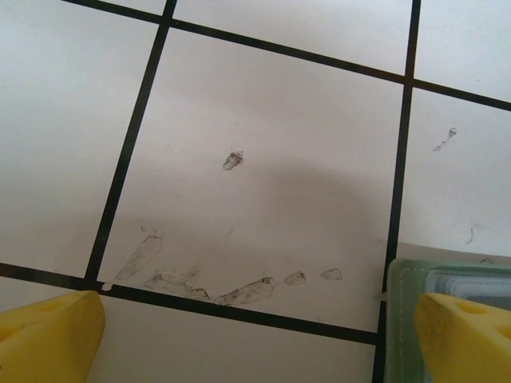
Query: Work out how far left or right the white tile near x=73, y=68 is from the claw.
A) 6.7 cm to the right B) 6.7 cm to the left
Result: B
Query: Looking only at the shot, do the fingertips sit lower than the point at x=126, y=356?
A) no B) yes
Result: A
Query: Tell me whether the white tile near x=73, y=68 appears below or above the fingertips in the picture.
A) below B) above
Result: B
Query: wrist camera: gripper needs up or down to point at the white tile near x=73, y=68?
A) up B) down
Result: A
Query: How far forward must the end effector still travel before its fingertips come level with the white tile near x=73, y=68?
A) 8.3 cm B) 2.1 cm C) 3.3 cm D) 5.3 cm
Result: D
